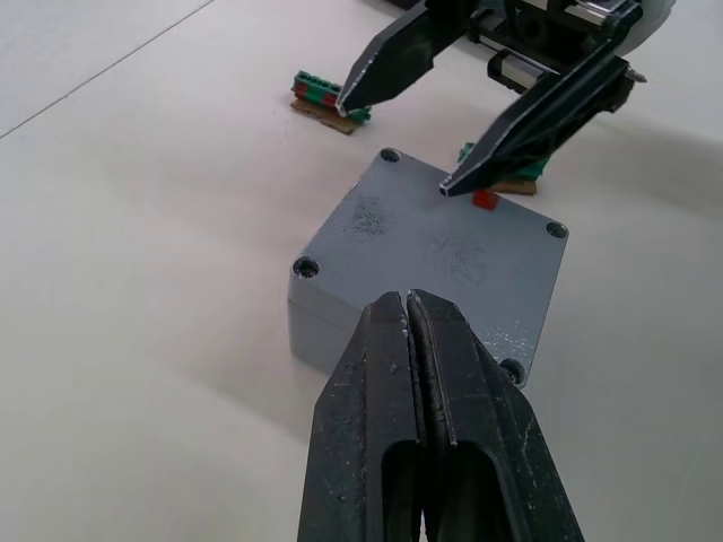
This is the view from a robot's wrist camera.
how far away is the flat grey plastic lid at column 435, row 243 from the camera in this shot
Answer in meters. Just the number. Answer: 0.133
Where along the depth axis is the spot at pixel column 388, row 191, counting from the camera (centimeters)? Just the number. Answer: 14.1
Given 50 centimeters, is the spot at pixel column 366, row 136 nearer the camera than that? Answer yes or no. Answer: yes
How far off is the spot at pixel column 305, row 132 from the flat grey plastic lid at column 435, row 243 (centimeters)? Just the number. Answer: 11.7
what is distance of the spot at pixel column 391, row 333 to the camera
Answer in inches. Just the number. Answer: 2.9
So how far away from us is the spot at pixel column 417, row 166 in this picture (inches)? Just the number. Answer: 5.7
